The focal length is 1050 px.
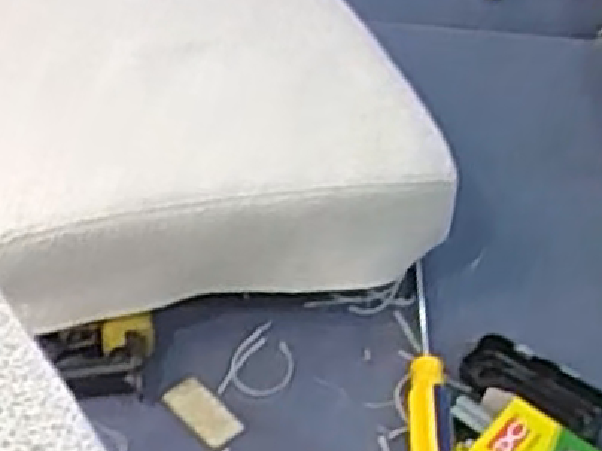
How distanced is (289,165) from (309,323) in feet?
0.46

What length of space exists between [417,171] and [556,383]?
19.6cm

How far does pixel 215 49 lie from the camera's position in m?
0.99

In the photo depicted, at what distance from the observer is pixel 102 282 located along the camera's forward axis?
0.78 m

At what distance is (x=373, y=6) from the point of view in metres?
1.31

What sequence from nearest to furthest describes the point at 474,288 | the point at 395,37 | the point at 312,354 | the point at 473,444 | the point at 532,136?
the point at 473,444 < the point at 312,354 < the point at 474,288 < the point at 532,136 < the point at 395,37

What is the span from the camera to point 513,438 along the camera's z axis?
77.5cm

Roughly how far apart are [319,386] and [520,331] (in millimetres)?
186

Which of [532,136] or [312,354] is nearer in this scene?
[312,354]

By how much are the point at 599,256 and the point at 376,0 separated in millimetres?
494

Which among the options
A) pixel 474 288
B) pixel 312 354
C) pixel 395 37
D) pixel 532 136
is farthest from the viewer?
pixel 395 37

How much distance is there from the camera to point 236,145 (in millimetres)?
834

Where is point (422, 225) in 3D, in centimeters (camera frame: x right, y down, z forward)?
(9.8, 0.0, 86.9)

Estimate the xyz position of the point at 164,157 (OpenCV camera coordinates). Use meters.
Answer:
(-0.108, -0.055, 0.831)

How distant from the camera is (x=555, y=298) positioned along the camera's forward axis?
941 millimetres

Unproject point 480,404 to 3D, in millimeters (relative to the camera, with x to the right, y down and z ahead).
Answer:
(136, 136, 821)

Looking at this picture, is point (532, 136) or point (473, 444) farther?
point (532, 136)

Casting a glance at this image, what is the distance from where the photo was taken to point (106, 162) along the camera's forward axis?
0.84 metres

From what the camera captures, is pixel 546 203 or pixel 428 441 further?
pixel 546 203

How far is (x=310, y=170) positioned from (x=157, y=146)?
0.13m

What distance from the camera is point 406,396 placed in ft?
2.71

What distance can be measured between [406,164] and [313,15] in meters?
0.24

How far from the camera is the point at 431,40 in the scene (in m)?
1.26
